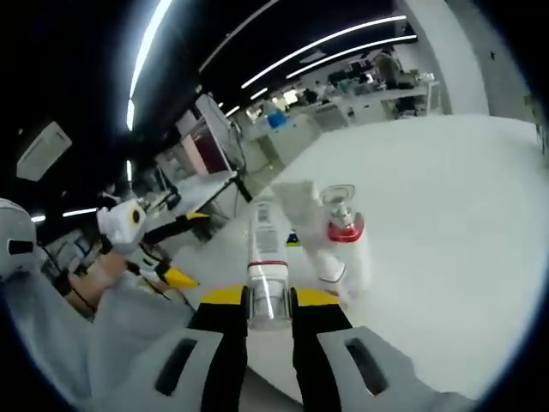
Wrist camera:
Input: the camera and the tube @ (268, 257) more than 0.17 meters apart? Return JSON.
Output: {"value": false}
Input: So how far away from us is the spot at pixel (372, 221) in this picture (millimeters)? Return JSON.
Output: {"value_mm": 334}
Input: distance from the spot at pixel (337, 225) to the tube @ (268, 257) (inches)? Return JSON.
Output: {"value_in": 3.7}
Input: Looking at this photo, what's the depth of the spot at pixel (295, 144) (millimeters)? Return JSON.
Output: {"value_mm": 2749}
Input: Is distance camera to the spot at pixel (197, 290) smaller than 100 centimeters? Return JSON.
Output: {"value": true}
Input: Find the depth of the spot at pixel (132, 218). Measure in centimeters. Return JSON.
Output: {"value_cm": 22.4}
